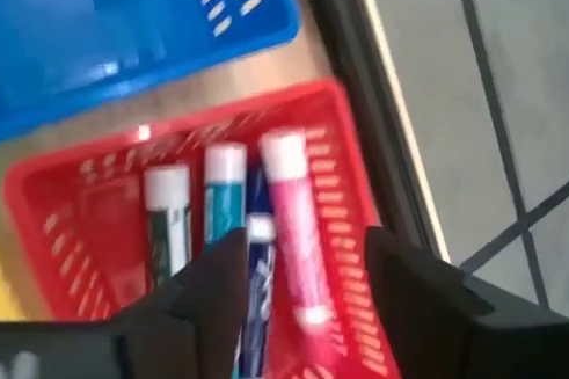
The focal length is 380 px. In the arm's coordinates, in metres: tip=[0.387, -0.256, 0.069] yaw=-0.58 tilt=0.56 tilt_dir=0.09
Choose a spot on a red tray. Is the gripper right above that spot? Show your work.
Red tray: at (50, 197)
Where the gripper would land: (236, 214)
Offset right in the picture ~ -0.067 m
Offset up in the picture ~ 0.010 m
Picture right, in the arm's axes = (cos(yaw), sin(yaw)) = (cos(-0.58), sin(-0.58)) = (0.836, -0.548)
Picture up, in the arm's axes = (-sin(yaw), cos(yaw)) = (0.548, 0.836)
Move = offset right * picture right + offset up * picture up = -0.067 * (0.836, -0.548) + 0.010 * (0.548, 0.836) = (-0.051, 0.045) m
Goal = tip + move = (0.387, -0.256) + (-0.051, 0.045) = (0.336, -0.211) m
Length of the move = sqrt((-0.051)**2 + 0.045**2) = 0.068 m
Lined up (within 0.02 m)? 0.068 >= 0.02, so no
